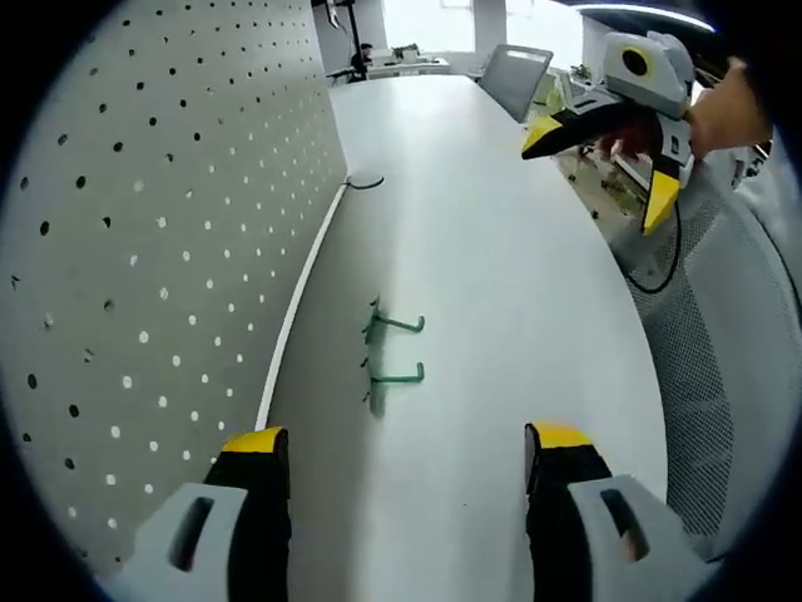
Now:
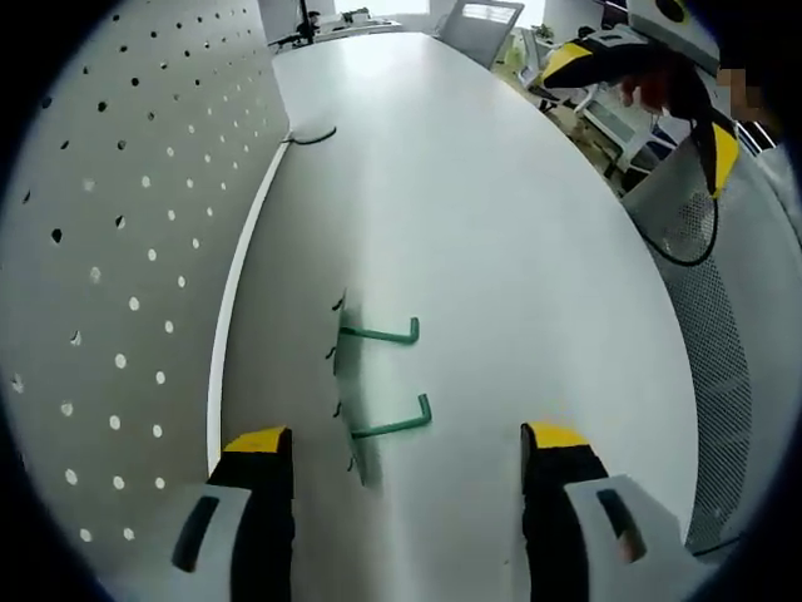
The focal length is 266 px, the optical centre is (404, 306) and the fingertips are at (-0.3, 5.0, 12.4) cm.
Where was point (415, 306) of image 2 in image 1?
[425, 309]
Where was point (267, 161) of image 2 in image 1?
[327, 203]
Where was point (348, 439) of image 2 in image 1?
[367, 381]
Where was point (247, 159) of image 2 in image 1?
[304, 194]
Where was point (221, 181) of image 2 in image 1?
[280, 207]
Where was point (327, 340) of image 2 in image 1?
[364, 323]
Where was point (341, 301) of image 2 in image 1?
[376, 300]
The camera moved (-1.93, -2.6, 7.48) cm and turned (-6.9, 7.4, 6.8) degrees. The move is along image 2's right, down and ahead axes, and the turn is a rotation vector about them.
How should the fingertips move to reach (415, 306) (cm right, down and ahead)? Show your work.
Match in image 1: (425, 309)
Lens distortion: small
Corrected for the turn = (425, 309) rotated by (6.9, -7.4, -6.8) degrees = (389, 276)
Parallax in y = 276 - 306 = -30 px
Pixels from centre = 276 - 306 = -30 px
Depth = (focal length * move down - pixels from centre * move ahead) / parallax = (266 * (-2.6) - (-30) * 7.48) / (-30) = (-691.6 - (-224.4)) / (-30) = -467.2 / (-30) = 15.6 cm
Right of the camera = (x - centre x) * depth / focal length = (415 - 404) * 15.6 / 266 = 0.6 cm
Down from the camera = (y - centre y) * depth / focal length = (306 - 306) * 15.6 / 266 = 0.0 cm
From the fingertips = (right, down, depth) - fingertips = (0.6, 0.0, 15.6) - (-0.3, 5.0, 12.4) = (0.9, -5.0, 3.2) cm
Would the fingertips close on that exact spot? no
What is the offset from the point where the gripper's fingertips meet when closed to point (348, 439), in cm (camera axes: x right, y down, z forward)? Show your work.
Match in image 1: (367, 381)
Lens distortion: too large to triangulate
Depth by eye ≈ 11.7 cm
Right of the camera ≈ -2.8 cm
Down from the camera ≈ 6.6 cm
From the fingertips = (right, down, depth) - fingertips = (-2.8, 6.6, 11.7) - (-0.3, 5.0, 12.4) = (-2.5, 1.6, -0.7) cm
Would the fingertips close on that exact spot? maybe
